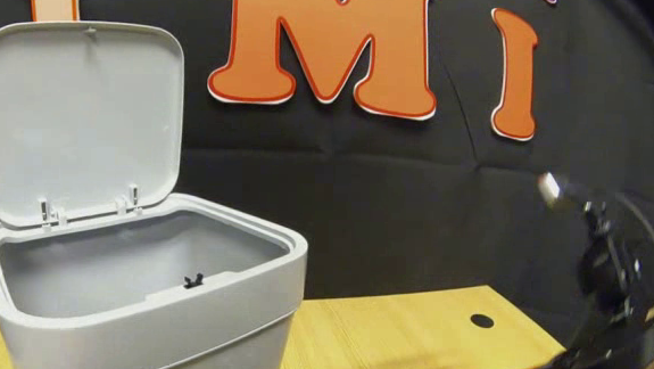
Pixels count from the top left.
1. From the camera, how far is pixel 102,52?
It's about 11.0 inches away.
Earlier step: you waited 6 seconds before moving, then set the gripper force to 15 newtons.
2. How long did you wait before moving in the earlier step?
6 seconds
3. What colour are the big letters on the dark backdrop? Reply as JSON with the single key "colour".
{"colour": "orange"}
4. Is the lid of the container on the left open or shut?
Open
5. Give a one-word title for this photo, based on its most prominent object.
Bin
